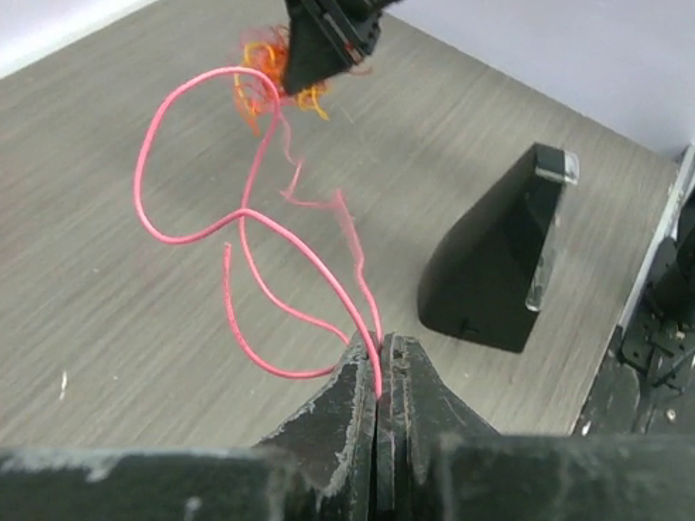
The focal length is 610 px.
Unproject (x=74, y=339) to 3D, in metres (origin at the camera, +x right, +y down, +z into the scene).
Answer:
(-0.226, 0.066, 0.526)

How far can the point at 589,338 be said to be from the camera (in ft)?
1.967

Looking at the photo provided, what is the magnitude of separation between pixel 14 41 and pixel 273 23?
311mm

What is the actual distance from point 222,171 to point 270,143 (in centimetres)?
7.0

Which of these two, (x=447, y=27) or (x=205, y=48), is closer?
(x=205, y=48)

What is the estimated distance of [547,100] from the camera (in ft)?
2.744

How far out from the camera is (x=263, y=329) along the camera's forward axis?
0.556m

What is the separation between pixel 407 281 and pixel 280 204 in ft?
0.517

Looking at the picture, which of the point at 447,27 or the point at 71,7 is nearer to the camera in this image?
the point at 71,7

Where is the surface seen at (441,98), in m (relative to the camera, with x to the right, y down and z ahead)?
(0.125, -0.214, 0.800)

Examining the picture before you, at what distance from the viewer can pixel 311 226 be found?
0.635 metres

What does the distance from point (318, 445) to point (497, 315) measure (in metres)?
0.489

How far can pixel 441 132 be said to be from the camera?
758 mm

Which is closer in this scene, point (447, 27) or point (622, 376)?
point (622, 376)

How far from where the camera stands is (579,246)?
67.4 cm

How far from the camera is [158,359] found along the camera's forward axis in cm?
52.5

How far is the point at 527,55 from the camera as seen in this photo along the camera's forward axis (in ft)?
2.862
